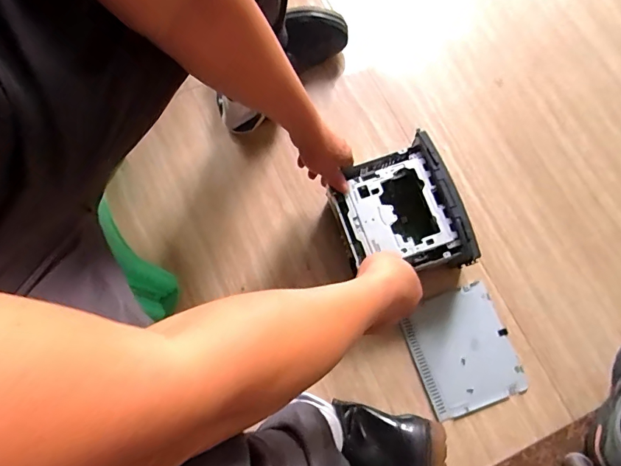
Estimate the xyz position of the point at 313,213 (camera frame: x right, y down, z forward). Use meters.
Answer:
(0.005, -0.034, 0.725)

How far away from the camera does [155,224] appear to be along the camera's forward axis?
0.730m

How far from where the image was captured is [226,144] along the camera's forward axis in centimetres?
76.1

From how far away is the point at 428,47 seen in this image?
3.780 feet

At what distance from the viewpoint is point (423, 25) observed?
108.2 cm

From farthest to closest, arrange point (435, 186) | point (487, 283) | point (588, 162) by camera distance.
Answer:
1. point (588, 162)
2. point (487, 283)
3. point (435, 186)

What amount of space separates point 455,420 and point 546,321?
0.748 feet

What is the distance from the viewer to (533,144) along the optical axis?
2.547 ft

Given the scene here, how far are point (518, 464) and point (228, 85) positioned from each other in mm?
678

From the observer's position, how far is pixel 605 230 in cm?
72.6

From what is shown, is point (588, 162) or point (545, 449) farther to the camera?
point (588, 162)

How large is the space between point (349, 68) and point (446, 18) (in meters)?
0.406

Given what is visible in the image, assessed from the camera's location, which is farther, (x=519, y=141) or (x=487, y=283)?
(x=519, y=141)

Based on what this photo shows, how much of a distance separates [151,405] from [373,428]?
0.487 meters

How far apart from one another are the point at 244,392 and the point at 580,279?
0.694m

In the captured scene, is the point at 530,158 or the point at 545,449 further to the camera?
the point at 530,158

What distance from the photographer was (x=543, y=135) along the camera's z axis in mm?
783

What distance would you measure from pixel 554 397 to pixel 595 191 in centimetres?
37.5

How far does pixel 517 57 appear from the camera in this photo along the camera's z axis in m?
0.803

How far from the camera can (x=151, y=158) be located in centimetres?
75.2

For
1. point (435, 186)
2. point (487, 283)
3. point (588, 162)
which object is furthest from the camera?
point (588, 162)

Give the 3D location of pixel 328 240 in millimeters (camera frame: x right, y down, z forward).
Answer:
(31, 13, 703)

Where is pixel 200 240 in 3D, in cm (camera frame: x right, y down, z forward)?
(-19.4, 1.3, 72.4)
